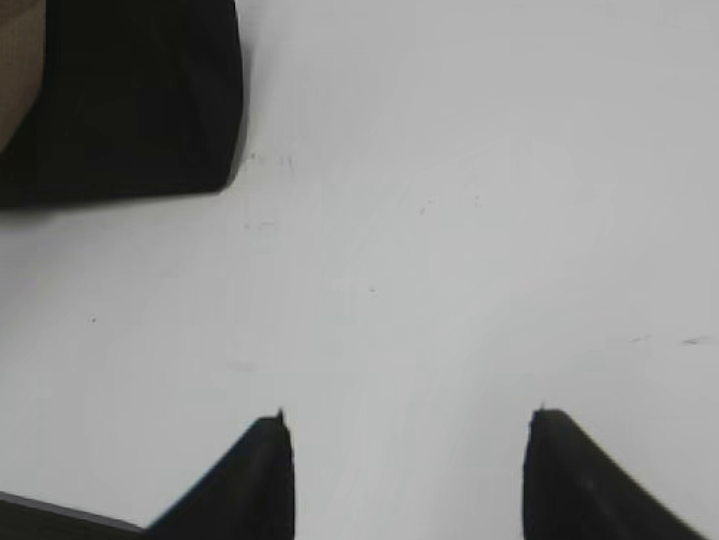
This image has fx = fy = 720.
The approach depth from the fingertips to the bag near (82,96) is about 0.298 m.
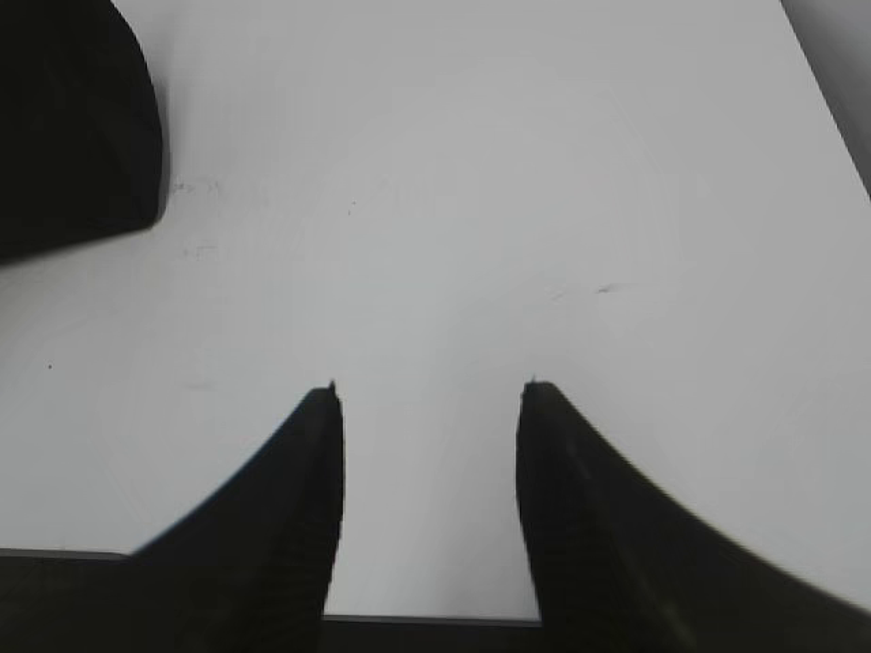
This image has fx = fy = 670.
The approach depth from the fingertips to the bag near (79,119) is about 0.268 m.
